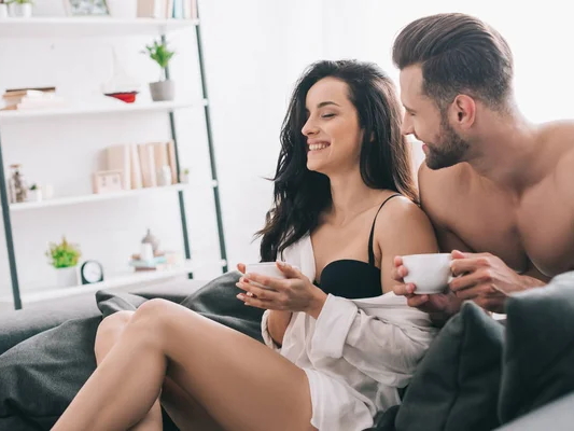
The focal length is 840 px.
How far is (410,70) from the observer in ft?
6.17

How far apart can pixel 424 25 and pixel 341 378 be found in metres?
0.80

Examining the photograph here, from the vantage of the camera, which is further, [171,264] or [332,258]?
[171,264]

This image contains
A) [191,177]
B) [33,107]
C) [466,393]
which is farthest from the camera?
[191,177]

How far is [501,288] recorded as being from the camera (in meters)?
1.59

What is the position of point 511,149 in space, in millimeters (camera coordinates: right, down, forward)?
(493, -146, 1856)

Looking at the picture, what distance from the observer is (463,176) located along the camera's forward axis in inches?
79.4

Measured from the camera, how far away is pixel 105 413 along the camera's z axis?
1748 mm

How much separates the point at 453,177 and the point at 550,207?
274mm

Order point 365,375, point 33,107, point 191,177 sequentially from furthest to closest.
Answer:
point 191,177
point 33,107
point 365,375

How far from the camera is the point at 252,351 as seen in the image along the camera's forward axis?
184 centimetres

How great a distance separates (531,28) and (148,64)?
2.03m

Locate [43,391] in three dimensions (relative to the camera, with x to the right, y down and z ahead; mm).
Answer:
(-601, 435, 2082)

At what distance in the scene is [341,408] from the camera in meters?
1.74

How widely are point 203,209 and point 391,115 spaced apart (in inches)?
115

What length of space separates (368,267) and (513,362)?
0.77m

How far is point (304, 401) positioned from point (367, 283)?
0.32 metres

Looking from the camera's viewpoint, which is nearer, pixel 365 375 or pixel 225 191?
pixel 365 375

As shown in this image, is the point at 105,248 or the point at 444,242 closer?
the point at 444,242

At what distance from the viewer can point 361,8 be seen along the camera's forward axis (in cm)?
492

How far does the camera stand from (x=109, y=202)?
14.8ft

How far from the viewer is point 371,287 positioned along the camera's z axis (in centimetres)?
193

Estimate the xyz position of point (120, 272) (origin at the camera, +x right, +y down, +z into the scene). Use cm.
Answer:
(-88, 30, 444)
